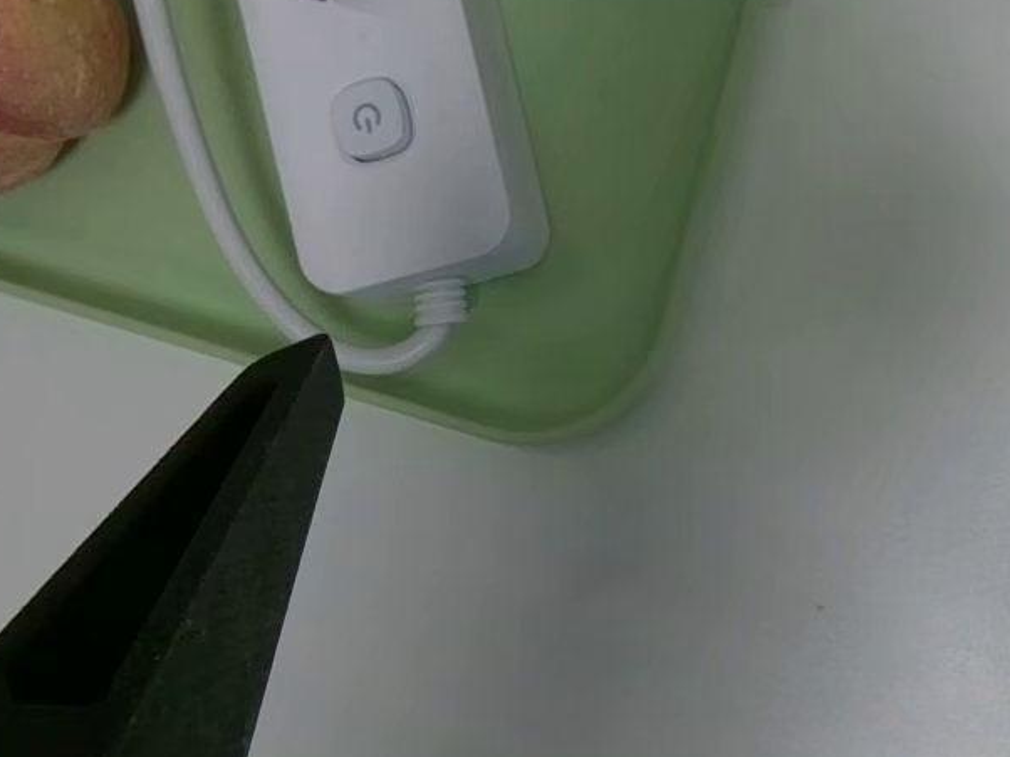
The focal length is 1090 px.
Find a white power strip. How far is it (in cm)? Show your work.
Location: (398, 130)
Endpoints: (256, 77), (500, 22)
Size in pixels = sqrt((500 - 256)^2 + (77 - 22)^2) = 250 px
Physical size: about 5.3 cm
Depth = focal length * physical size / size in pixels = 1090 * 5.3 / 250 = 23.1 cm
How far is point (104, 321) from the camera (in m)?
0.273
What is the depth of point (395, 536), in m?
0.266
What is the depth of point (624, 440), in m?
0.254
